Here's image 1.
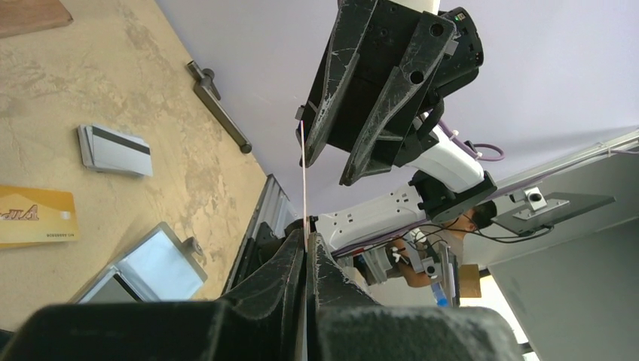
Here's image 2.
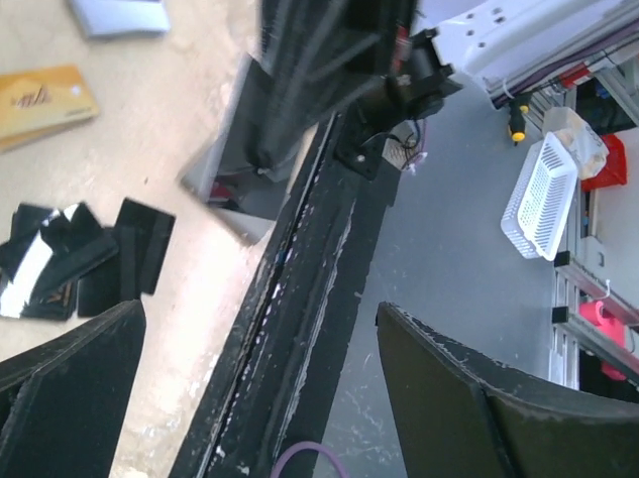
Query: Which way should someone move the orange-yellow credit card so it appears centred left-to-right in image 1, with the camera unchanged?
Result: Right
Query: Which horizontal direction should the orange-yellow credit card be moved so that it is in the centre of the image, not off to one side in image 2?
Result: Right
